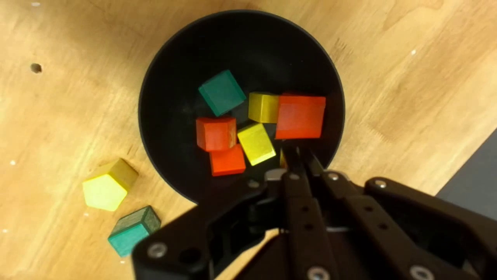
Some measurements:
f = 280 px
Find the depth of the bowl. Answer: around 25.1cm
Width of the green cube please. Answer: around 3.4cm
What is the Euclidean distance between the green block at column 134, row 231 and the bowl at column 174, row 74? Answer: around 16.2cm
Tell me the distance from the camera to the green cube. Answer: around 26.1cm
